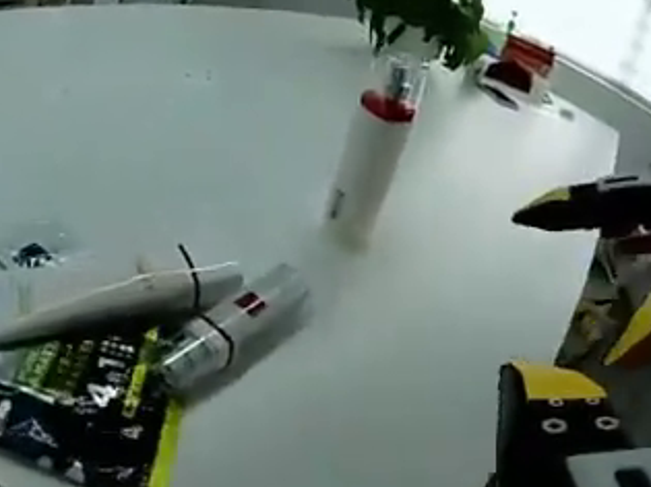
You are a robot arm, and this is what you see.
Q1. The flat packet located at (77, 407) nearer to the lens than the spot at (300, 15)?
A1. yes

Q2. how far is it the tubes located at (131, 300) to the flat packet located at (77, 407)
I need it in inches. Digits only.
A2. 3.0

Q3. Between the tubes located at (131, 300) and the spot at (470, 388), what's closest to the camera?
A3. tubes located at (131, 300)

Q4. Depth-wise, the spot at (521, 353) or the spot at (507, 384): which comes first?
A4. spot at (507, 384)

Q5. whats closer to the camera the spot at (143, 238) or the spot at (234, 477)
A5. spot at (234, 477)

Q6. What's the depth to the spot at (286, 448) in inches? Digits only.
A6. 9.0

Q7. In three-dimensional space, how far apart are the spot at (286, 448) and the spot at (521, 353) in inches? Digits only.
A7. 8.7

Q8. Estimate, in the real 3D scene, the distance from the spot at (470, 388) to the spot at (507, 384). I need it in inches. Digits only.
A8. 8.2

